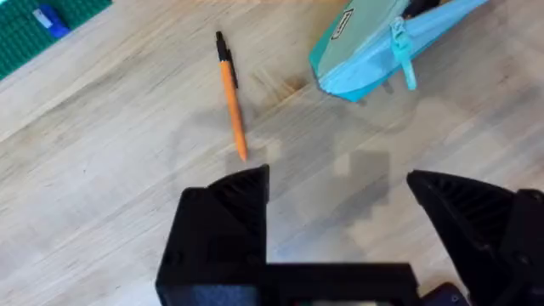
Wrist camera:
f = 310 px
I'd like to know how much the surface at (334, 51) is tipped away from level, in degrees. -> 69
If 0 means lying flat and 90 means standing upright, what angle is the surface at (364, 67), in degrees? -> 72
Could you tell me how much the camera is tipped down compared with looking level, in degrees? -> 88
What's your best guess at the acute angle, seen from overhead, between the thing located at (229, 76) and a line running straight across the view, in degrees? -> 80
